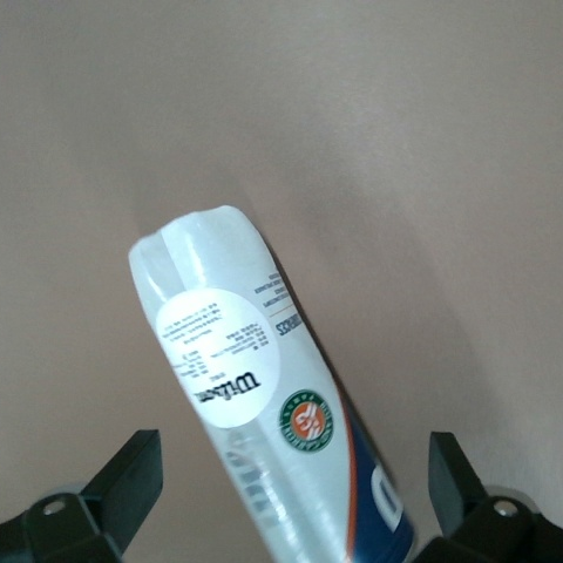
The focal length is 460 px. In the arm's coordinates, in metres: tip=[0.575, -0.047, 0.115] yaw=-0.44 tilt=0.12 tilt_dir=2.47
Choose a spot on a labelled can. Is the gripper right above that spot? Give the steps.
Labelled can: at (321, 501)
Going straight down, the gripper lands at: (317, 404)
Error right in the image: about 0.002 m
Error up in the image: about -0.044 m
Image right, in the arm's axes = (cos(yaw), sin(yaw)) = (cos(-0.44), sin(-0.44)) = (0.905, -0.426)
Image up, in the arm's axes = (-sin(yaw), cos(yaw)) = (0.426, 0.905)
Move = error right * image right + error up * image up = 0.002 * (0.905, -0.426) + (-0.044) * (0.426, 0.905) = (-0.017, -0.041) m
Target = tip + move = (0.575, -0.047) + (-0.017, -0.041) = (0.558, -0.088) m
Length of the move = sqrt((-0.017)^2 + (-0.041)^2) = 0.044 m
Lined up (within 0.02 m)? 0.044 >= 0.02, so no
